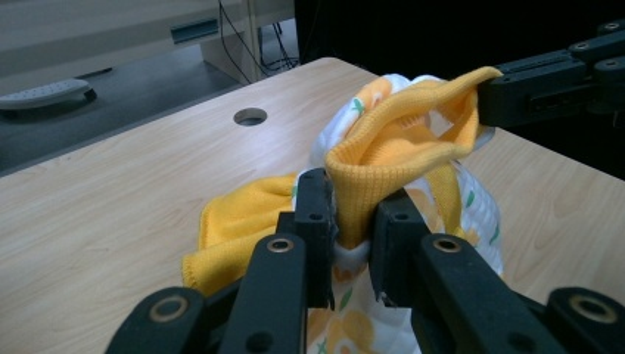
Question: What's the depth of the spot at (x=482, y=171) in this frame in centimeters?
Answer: 38.8 centimetres

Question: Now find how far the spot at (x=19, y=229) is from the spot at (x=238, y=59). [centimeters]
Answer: 143.0 centimetres

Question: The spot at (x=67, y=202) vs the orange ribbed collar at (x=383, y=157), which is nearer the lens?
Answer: The orange ribbed collar at (x=383, y=157)

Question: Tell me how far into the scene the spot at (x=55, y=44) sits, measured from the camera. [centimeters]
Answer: 104.1 centimetres

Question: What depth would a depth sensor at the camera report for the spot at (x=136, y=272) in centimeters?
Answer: 28.4 centimetres

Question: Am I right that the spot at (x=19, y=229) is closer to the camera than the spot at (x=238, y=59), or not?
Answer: Yes

